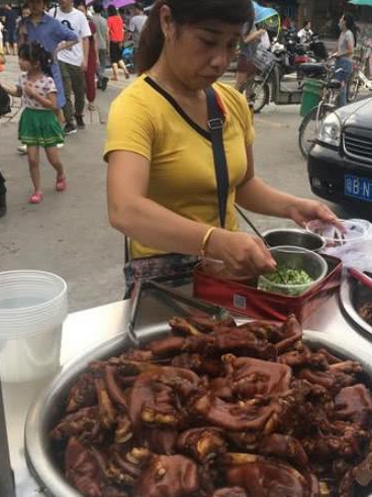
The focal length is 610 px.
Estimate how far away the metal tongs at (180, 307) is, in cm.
160.4
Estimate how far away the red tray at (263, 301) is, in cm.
159.4
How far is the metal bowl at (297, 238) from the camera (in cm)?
194.2
